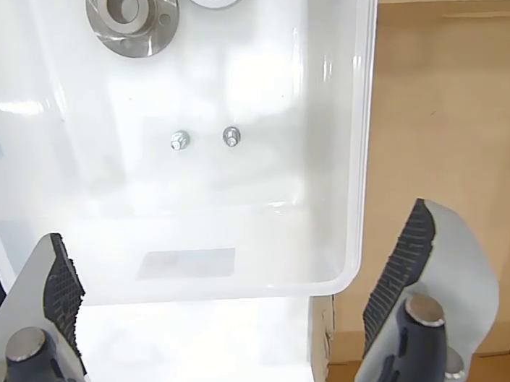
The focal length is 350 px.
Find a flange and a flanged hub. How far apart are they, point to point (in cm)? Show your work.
Flange: at (130, 6), depth ~ 20.1 cm
Flanged hub: at (99, 9), depth ~ 19.6 cm
Gap in the image plane ~ 1.7 cm
Depth gap = 20.1 - 19.6 = 0.5 cm
Total distance = sqrt(gap in the image plane**2 + depth gap**2) = sqrt(1.7**2 + 0.5**2) = 1.8 cm
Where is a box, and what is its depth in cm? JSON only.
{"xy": [487, 151], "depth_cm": 25.0}
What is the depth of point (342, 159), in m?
0.17
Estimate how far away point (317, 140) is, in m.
0.23
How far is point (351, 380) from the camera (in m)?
0.33
